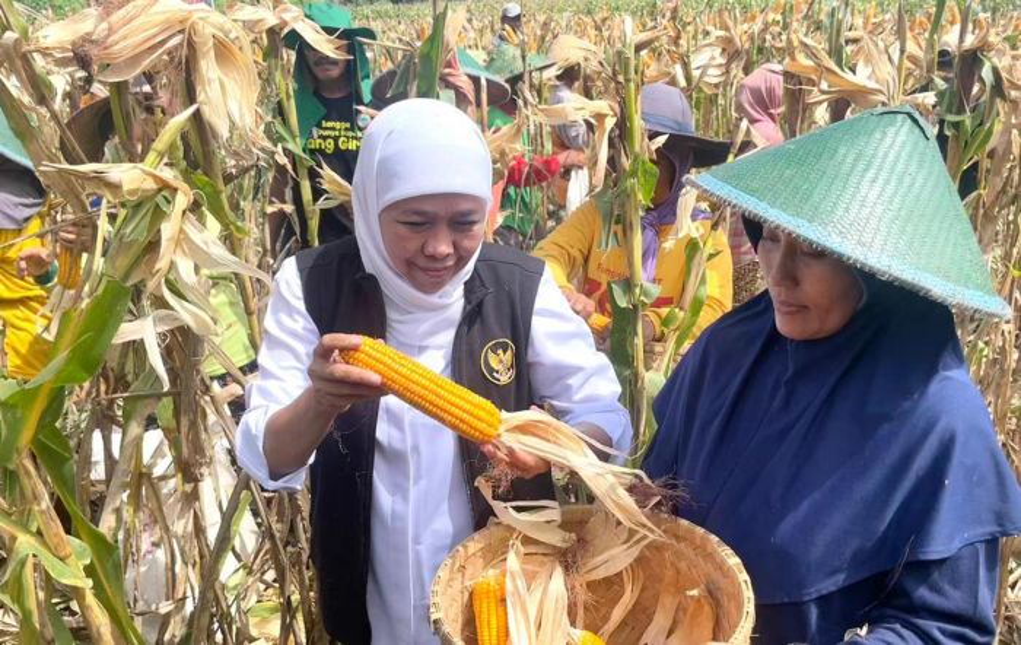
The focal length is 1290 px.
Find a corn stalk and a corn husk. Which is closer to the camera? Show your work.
Corn stalk: pixel (630, 242), depth ≈ 220.5 cm
Corn husk: pixel (578, 461), depth ≈ 174.9 cm
Compare the depths: 174.9 < 220.5
Answer: corn husk
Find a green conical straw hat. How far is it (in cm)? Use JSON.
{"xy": [867, 205], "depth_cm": 151.3}
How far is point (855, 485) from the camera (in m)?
1.577
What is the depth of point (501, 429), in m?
1.714
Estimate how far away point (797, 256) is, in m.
1.585
